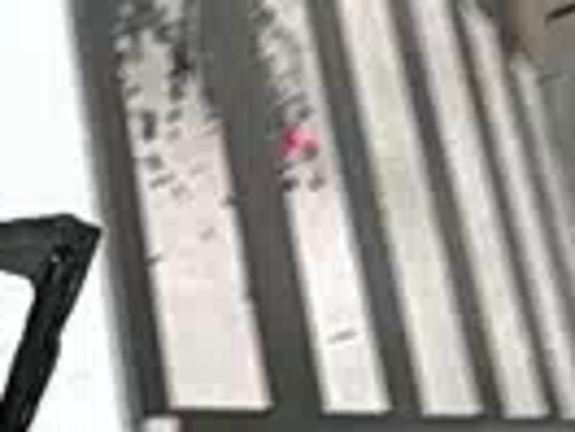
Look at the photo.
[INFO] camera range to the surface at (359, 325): 2887 mm.
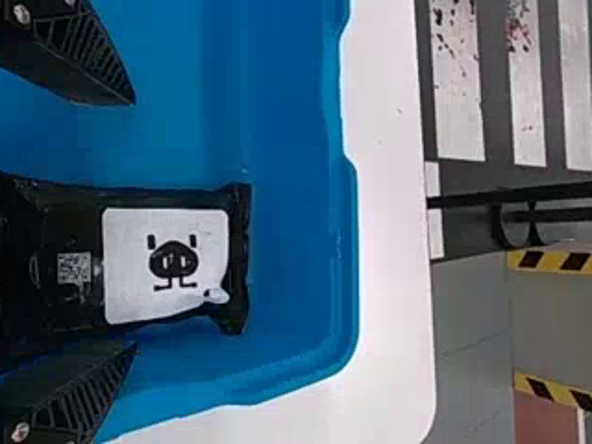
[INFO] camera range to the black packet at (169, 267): 209 mm.
